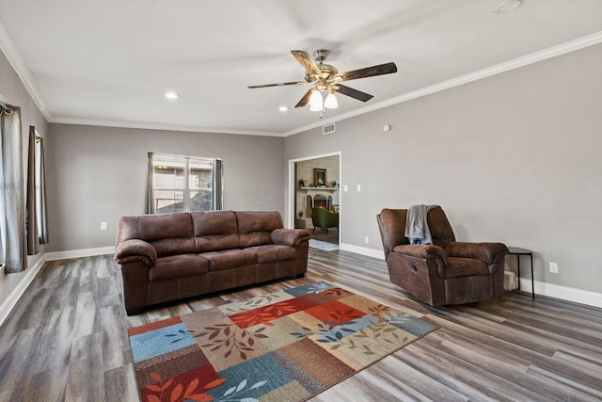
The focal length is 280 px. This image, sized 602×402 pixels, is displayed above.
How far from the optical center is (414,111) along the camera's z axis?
439 cm

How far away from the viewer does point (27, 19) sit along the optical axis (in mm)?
2354

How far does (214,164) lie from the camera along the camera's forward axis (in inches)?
255

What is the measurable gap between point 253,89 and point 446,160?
2.95 meters

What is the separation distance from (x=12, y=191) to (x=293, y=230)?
9.92ft

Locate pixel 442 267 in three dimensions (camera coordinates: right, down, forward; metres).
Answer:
(1.41, 0.67, 2.81)

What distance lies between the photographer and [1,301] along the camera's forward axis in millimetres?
2611

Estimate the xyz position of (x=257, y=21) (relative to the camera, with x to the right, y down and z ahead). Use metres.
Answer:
(-0.38, -1.56, 2.44)

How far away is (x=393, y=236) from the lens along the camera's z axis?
340cm

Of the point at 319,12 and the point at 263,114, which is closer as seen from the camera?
the point at 319,12

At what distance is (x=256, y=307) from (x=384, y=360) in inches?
55.0

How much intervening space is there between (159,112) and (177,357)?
4408mm

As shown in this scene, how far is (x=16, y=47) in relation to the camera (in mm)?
2773

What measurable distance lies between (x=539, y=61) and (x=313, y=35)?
2.59 meters

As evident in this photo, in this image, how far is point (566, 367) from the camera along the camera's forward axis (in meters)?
1.88

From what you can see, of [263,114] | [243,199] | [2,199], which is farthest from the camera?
[243,199]

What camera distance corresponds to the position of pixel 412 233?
339 centimetres

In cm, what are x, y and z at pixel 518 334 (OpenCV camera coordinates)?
(179, 110, 230)

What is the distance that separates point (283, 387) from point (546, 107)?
12.6 ft

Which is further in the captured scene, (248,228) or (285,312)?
(248,228)

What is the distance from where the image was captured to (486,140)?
11.8 ft

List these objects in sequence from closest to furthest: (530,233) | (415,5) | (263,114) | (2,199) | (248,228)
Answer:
(415,5) → (2,199) → (530,233) → (248,228) → (263,114)
